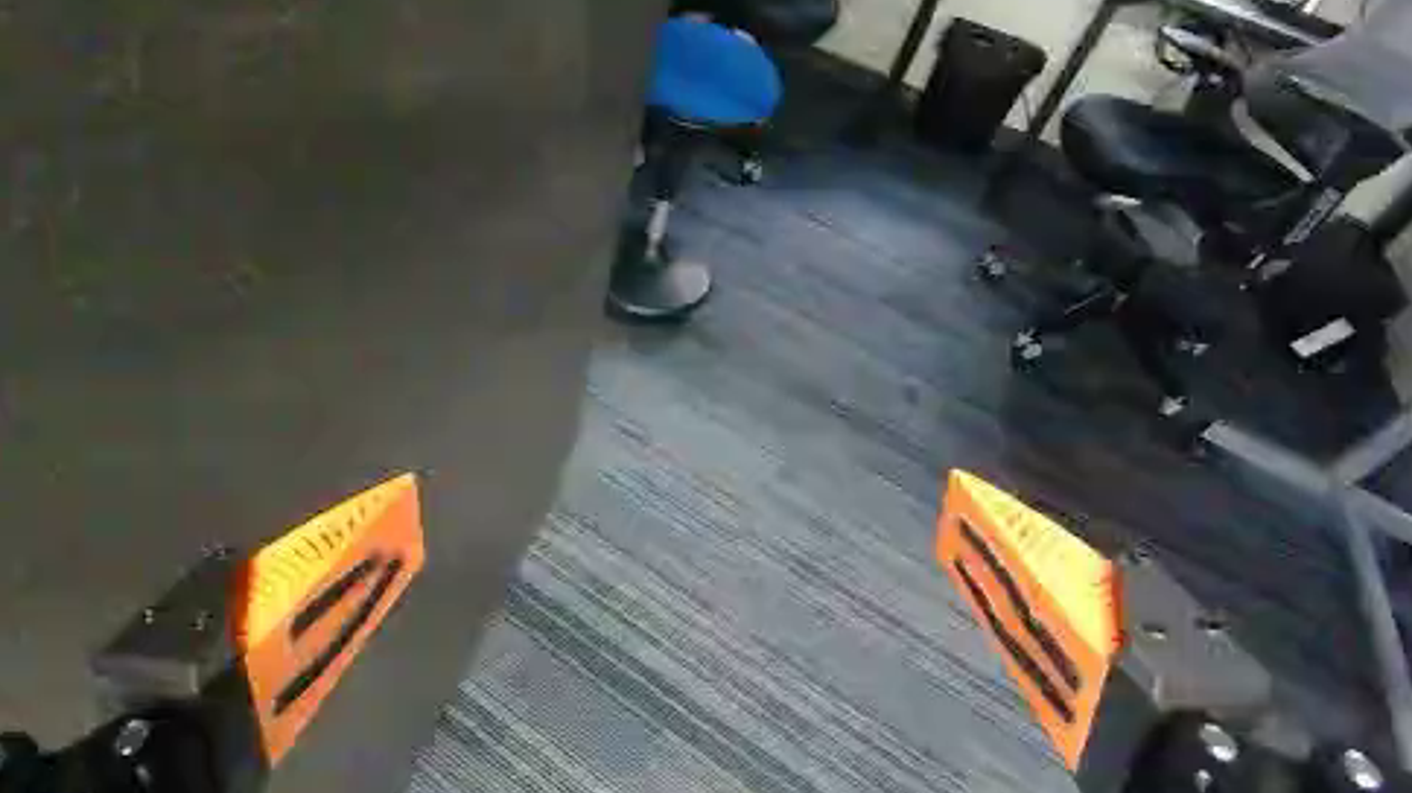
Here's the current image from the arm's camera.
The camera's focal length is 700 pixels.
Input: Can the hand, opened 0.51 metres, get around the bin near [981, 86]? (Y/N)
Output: Y
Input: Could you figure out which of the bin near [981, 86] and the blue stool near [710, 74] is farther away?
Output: bin
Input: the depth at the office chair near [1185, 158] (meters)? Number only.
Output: 1.53
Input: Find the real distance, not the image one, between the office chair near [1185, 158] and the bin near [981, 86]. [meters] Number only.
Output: 1.11
